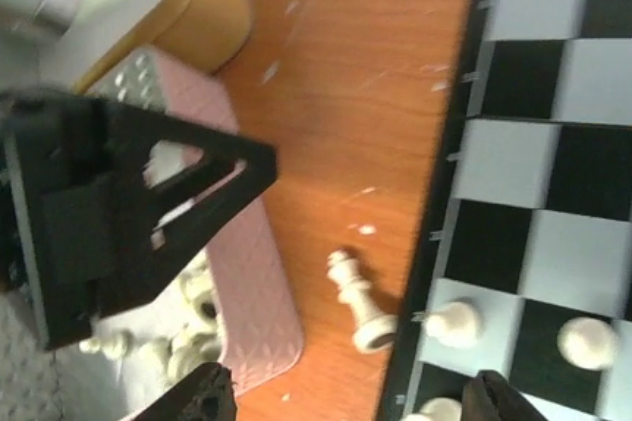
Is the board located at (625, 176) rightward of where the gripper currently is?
yes
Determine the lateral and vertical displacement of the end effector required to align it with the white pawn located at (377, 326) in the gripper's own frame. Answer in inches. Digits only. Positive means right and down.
0.4, 3.2
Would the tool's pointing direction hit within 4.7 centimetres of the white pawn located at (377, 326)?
no
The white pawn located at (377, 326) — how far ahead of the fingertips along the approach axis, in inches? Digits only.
4.3
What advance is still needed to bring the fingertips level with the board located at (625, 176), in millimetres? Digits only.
104
